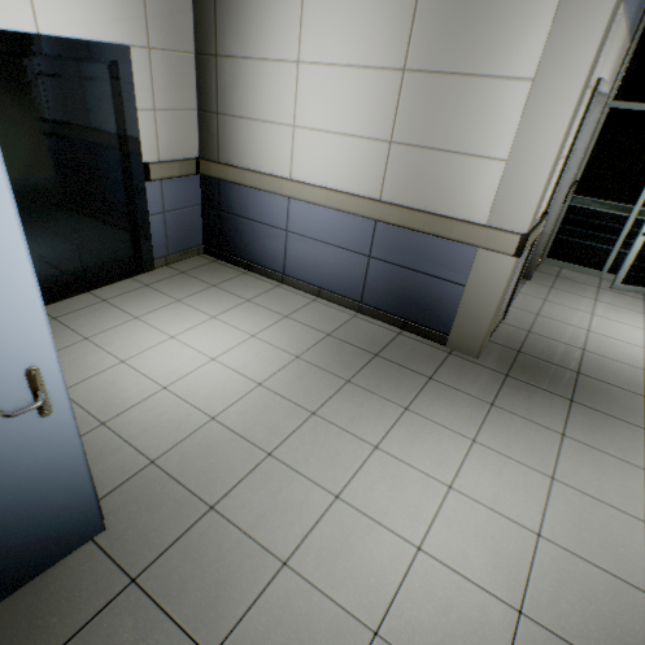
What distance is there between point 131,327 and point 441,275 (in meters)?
2.80

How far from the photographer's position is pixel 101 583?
69.4 inches

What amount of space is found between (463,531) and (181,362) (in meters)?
2.32

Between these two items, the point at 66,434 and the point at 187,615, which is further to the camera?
the point at 187,615

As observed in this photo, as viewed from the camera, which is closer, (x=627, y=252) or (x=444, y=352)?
(x=444, y=352)

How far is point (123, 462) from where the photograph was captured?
2.35 meters

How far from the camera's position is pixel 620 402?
3.51m

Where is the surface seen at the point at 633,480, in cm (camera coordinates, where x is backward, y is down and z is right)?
(-276, 103, 200)

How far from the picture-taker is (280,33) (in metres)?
3.77

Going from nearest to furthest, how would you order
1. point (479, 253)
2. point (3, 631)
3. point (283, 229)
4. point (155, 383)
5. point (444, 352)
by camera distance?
point (3, 631) → point (155, 383) → point (479, 253) → point (444, 352) → point (283, 229)

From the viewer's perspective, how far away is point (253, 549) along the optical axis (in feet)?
6.57

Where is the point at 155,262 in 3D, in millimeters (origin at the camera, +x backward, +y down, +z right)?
(-4721, -678, -1947)

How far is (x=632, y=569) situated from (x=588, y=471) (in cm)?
66

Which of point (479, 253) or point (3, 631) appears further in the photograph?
point (479, 253)

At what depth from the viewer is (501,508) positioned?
2431mm

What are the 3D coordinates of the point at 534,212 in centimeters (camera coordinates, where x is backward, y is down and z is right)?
(-321, -80, 153)

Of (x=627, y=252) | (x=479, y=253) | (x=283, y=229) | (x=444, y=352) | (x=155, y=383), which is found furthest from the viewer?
(x=627, y=252)

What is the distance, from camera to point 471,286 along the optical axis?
364 cm

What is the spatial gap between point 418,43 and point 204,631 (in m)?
3.90

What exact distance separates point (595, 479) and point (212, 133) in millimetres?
4631

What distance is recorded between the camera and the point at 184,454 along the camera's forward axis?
2.47 meters

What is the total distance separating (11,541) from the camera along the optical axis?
5.10ft

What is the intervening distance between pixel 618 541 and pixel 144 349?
11.2 ft
